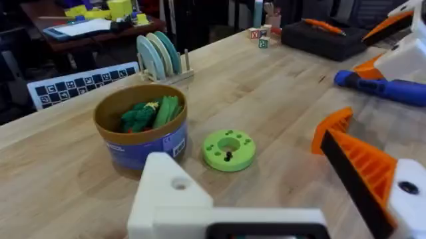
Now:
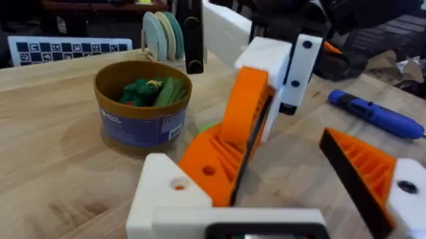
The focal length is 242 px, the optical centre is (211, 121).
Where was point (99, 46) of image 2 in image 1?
[108, 74]
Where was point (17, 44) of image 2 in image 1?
[36, 89]
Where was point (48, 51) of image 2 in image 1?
[64, 89]
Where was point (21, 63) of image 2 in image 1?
[43, 105]
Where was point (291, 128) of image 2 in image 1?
[298, 120]
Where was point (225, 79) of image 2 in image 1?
[226, 83]
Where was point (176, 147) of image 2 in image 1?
[184, 162]
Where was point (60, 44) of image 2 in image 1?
[73, 81]
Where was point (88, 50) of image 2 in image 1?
[99, 81]
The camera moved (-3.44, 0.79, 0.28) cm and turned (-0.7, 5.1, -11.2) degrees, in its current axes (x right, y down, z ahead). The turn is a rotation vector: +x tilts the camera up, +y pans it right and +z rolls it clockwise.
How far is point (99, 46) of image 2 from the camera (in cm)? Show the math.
In image 1: (108, 74)
Lens distortion: small
Without the rotation = (108, 74) rotated by (0.7, -5.1, 11.2) degrees = (93, 47)
Disparity in x = 93 - 99 = -6 px, too small to triangulate
Depth by eye ≈ 145.6 cm
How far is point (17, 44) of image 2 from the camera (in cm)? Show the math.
In image 1: (36, 89)
Lens distortion: small
Without the rotation = (36, 89) rotated by (0.7, -5.1, 11.2) degrees = (11, 46)
Disparity in x = 11 - 17 = -6 px, too small to triangulate
Depth by eye ≈ 128.5 cm
